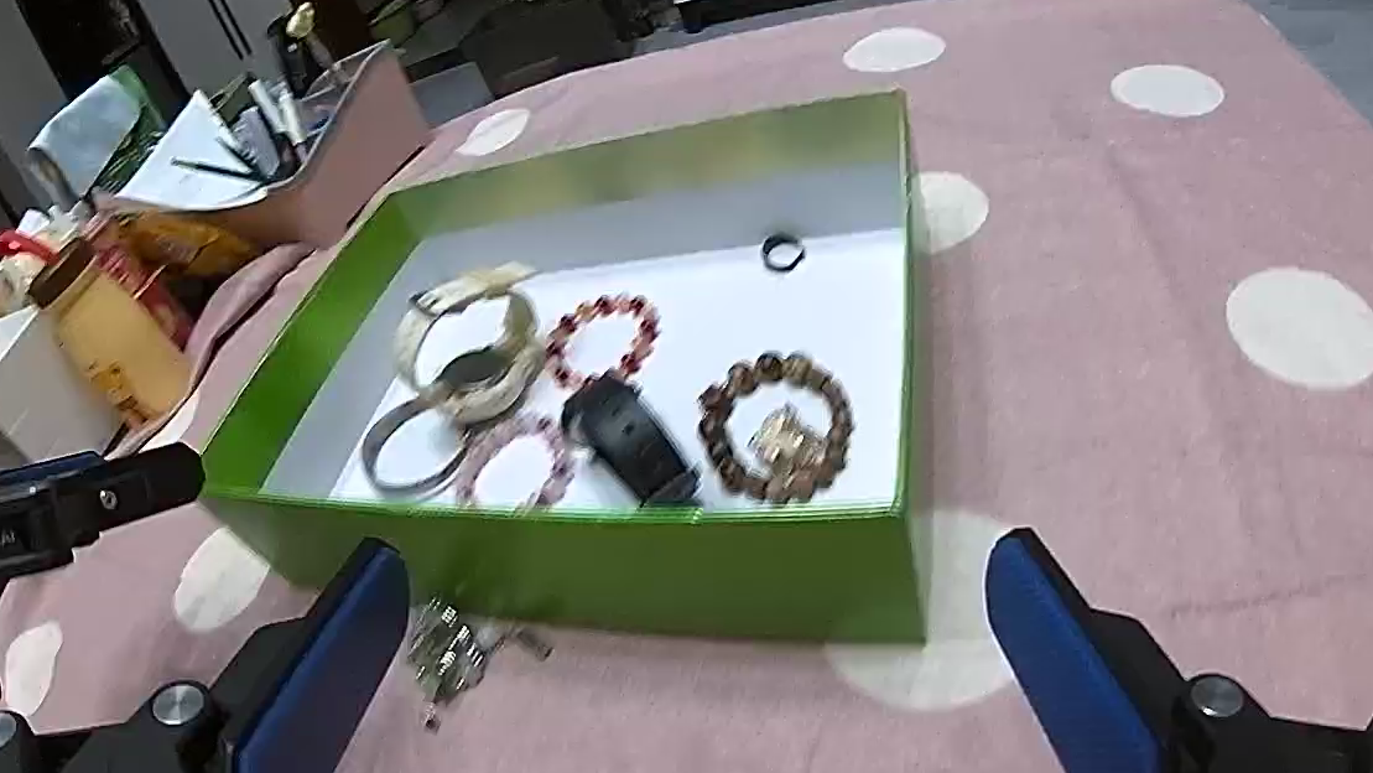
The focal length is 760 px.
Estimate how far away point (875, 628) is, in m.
0.201
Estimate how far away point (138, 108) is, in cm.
62.2
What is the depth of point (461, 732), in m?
0.225
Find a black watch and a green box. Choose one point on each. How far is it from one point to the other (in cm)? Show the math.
Black watch: pixel (606, 413), depth: about 24.0 cm
Green box: pixel (771, 569), depth: about 18.5 cm
Gap in the image plane: about 5.9 cm
Depth gap = 24.0 - 18.5 = 5.5 cm
Distance = sqrt(gap in the image plane^2 + depth gap^2) = sqrt(5.9^2 + 5.5^2) = 8.1 cm
